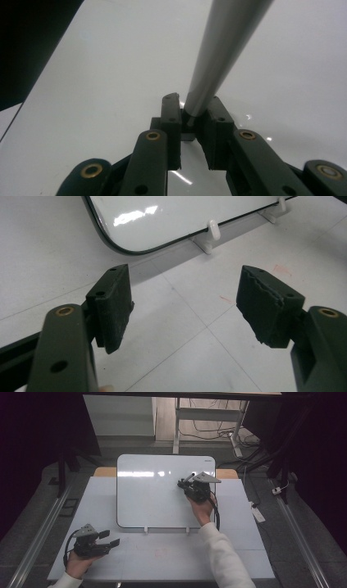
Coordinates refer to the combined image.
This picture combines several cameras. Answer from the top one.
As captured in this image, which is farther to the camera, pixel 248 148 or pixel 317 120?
pixel 317 120

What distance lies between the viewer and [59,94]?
233 mm

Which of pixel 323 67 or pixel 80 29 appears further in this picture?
pixel 80 29

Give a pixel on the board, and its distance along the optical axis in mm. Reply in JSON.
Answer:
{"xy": [102, 82], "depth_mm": 222}

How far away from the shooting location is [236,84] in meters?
0.186

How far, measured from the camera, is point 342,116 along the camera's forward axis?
0.156 m

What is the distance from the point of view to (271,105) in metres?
0.173

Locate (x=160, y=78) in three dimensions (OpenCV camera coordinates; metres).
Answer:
(-0.014, -0.022, 0.204)

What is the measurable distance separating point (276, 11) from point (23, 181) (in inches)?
13.61

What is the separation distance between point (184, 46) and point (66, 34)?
186 mm

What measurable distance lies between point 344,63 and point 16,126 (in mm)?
387

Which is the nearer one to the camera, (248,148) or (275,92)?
(248,148)

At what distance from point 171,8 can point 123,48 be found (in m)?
0.081

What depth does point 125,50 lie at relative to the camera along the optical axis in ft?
0.748

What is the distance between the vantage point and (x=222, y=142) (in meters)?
0.077

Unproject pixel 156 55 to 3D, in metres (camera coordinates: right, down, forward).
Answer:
(-0.020, -0.051, 0.215)

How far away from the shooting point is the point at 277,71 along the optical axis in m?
0.181

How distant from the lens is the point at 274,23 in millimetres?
195
